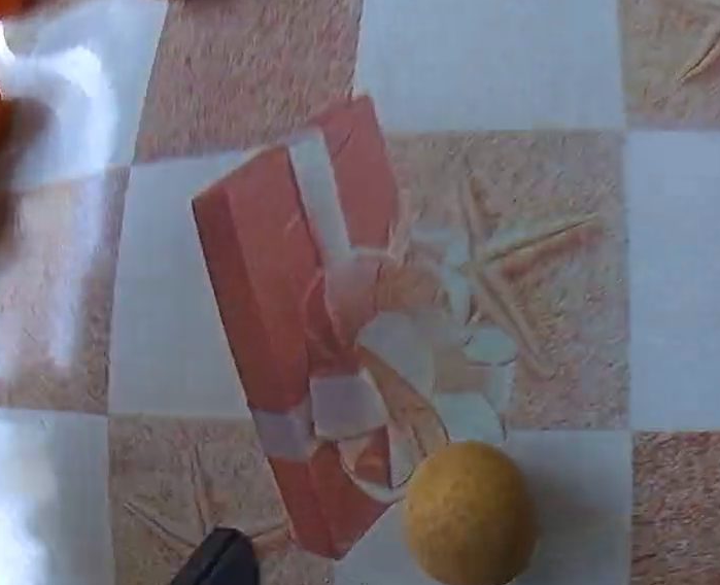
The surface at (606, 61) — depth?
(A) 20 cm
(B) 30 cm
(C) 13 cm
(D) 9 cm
C
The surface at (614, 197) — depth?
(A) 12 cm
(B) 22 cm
A
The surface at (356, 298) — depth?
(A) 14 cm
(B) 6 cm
A
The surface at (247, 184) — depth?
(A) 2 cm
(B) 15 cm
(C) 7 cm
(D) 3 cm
B
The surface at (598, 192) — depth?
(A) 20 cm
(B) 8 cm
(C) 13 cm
C
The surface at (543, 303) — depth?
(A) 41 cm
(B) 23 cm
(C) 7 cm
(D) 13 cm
D
